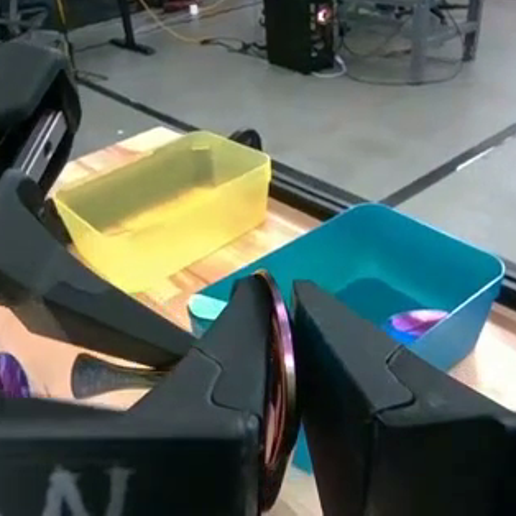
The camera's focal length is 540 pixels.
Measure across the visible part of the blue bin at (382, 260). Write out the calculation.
Physical size ≈ 16.0 cm
Opposite edges: (252, 264), (494, 299)
Size in pixels = √((494 − 252)² + (299 − 264)²) = 245 px
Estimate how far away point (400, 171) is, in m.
2.31
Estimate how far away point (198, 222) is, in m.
0.49
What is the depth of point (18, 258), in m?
0.14
